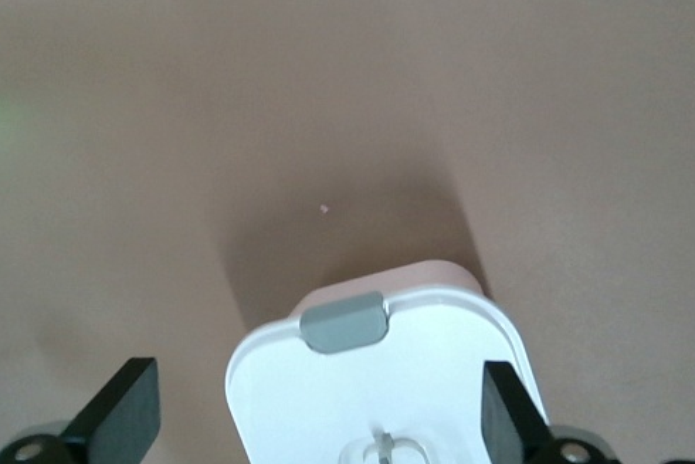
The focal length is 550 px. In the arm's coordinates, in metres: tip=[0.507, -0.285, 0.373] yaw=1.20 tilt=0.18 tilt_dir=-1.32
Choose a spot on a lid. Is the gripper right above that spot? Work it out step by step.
Lid: at (348, 424)
Where the gripper would land: (400, 172)
Error right in the picture ~ -0.030 m
Error up in the picture ~ -0.173 m
Picture right, in the arm's axes = (cos(yaw), sin(yaw)) = (cos(1.20), sin(1.20)) = (0.362, 0.932)
Picture up, in the arm's axes = (-sin(yaw), cos(yaw)) = (-0.932, 0.362)
Move = error right * picture right + error up * picture up = -0.030 * (0.362, 0.932) + (-0.173) * (-0.932, 0.362) = (0.150, -0.091) m
Target = tip + move = (0.507, -0.285) + (0.150, -0.091) = (0.657, -0.376) m
Length of the move = sqrt(0.150**2 + (-0.091)**2) = 0.175 m
Lined up (within 0.02 m)? 0.175 >= 0.02, so no
